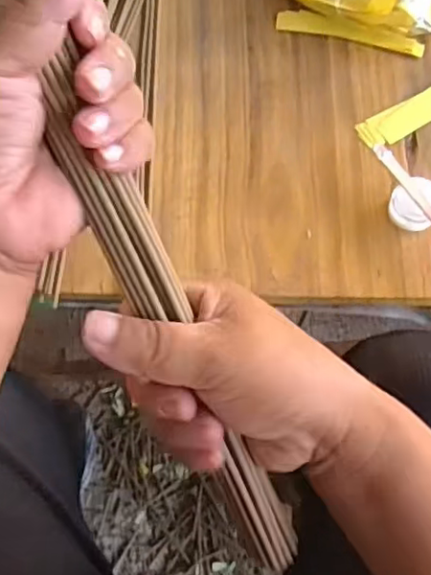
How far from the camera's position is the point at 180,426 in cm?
25.4

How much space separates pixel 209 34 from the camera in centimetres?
55.6

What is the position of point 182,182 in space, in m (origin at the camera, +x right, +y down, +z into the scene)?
(-0.025, -0.083, 0.489)

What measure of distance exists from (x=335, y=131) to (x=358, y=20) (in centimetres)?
11.5

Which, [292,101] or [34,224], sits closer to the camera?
[34,224]

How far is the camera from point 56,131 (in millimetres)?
233

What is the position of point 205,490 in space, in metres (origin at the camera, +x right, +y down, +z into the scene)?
(-0.011, 0.258, 0.800)

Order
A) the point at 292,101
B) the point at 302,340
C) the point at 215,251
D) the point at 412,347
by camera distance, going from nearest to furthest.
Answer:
the point at 302,340 < the point at 412,347 < the point at 215,251 < the point at 292,101

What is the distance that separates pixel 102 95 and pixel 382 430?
0.170 meters

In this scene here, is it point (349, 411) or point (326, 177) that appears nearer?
point (349, 411)

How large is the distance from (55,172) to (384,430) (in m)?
0.166

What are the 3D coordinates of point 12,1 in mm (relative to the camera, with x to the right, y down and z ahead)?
(-65, -93, 205)

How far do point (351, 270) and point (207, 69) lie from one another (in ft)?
0.735

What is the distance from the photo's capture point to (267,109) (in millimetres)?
520

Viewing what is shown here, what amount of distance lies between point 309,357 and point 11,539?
244 millimetres

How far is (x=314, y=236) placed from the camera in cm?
46.9

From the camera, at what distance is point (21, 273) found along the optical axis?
24.2cm

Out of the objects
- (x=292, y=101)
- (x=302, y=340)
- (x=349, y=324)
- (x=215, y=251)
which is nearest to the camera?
(x=302, y=340)

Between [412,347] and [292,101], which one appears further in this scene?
[292,101]

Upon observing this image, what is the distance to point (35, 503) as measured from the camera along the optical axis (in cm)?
40.7

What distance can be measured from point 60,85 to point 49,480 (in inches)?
11.34

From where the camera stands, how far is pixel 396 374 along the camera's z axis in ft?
1.310

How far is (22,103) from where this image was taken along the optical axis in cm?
21.6
